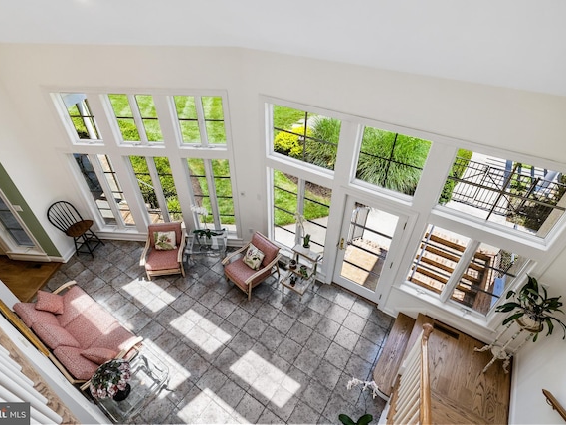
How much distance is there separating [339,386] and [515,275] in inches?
113

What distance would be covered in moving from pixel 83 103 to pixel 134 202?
6.61 feet

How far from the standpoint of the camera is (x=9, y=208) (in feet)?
19.3

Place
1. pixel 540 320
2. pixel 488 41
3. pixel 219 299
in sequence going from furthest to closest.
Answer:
pixel 219 299 → pixel 540 320 → pixel 488 41

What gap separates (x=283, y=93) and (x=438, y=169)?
2298 millimetres

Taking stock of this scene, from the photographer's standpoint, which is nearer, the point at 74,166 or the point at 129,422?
the point at 129,422

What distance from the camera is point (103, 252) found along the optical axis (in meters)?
6.82

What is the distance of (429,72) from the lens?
339 centimetres

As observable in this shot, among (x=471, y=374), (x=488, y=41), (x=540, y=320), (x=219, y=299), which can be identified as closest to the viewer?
(x=488, y=41)

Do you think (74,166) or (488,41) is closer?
(488,41)

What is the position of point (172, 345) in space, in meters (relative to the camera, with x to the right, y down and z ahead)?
(-1.78, 2.14, 5.20)

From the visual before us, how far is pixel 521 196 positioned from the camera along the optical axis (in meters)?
3.87

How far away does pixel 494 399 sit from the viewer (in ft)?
14.0

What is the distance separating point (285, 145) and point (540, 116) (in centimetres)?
326

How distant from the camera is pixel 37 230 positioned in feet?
20.1

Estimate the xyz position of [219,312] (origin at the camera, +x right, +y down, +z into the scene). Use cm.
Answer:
(-113, 176, 571)

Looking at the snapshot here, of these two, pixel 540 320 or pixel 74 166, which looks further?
pixel 74 166

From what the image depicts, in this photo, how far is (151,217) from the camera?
23.0ft

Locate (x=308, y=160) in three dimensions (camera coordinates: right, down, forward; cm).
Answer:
(42, -84, 527)

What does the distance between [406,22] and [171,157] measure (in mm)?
4482

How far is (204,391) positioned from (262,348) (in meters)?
1.04

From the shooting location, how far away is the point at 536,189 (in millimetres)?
3770

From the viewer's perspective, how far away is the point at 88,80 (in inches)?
196
